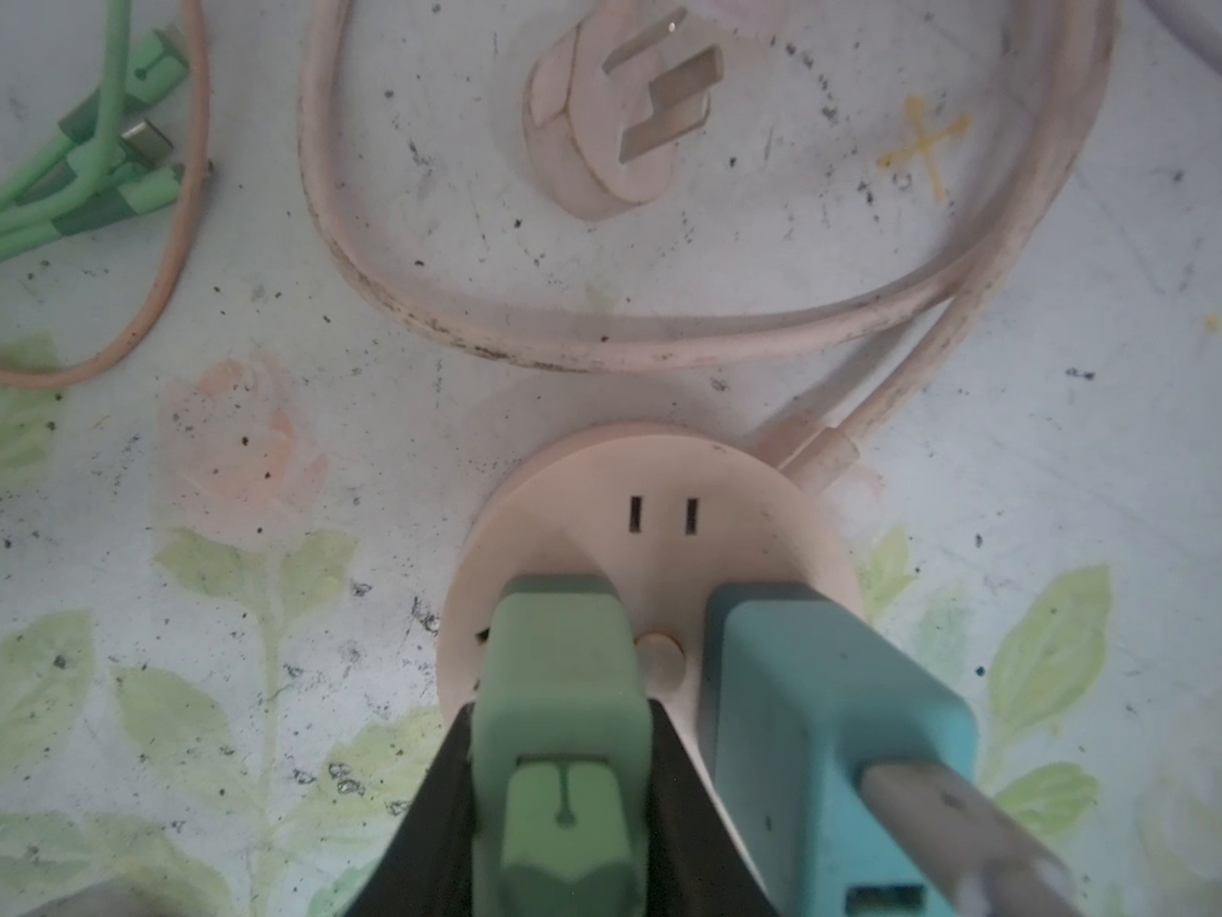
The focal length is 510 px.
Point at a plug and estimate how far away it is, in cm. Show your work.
Pixel: (607, 106)
Edges: (540, 57), (676, 139)
Size in the image = √((676 - 540)² + (139 - 57)²) = 159 px
Real size ≈ 3.4 cm
Depth = focal length · real size / size in the image = 510 · 3.4 / 159 = 10.9 cm
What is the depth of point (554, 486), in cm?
11.4
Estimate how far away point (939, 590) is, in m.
0.15
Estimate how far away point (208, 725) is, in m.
0.15
